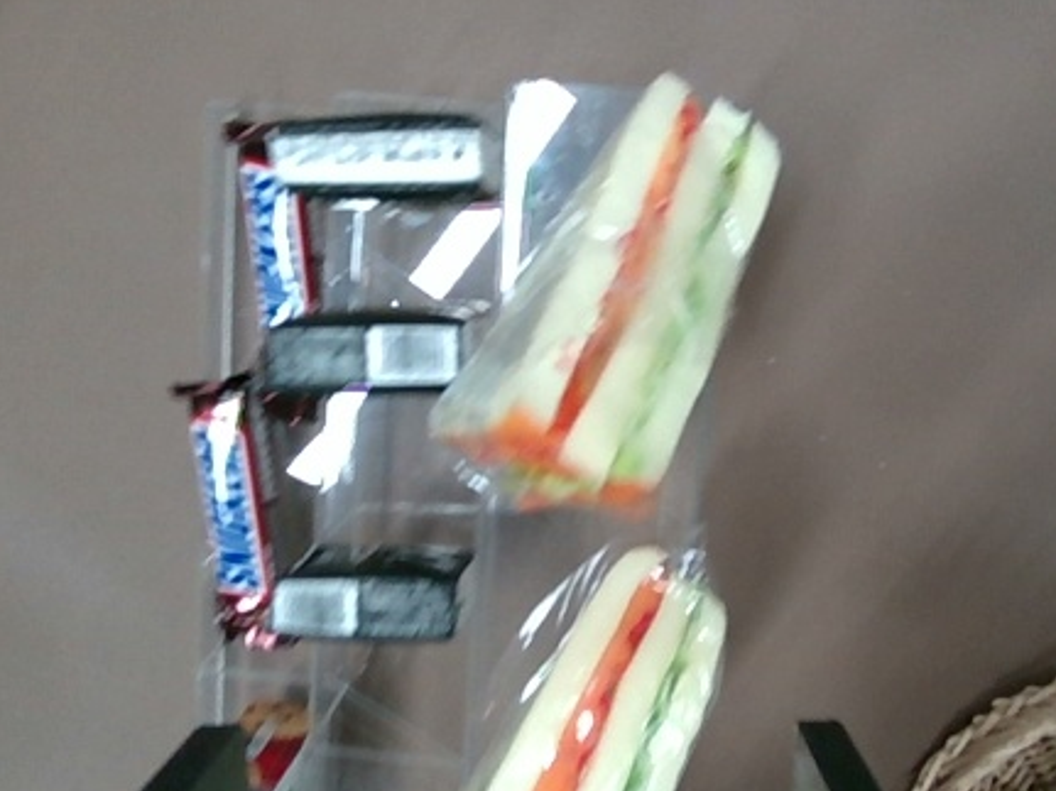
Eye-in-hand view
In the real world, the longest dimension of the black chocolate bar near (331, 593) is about 7 cm.
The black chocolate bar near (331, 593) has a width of 4 cm.
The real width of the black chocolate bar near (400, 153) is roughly 3 cm.
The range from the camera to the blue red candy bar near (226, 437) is 45 cm.
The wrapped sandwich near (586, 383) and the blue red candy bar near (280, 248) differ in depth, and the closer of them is the wrapped sandwich.
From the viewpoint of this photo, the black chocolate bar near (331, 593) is 36 cm away.
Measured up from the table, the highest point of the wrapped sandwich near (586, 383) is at 26 cm.
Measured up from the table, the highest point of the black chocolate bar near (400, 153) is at 14 cm.
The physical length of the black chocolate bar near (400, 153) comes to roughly 8 cm.
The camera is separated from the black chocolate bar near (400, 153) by 33 cm.
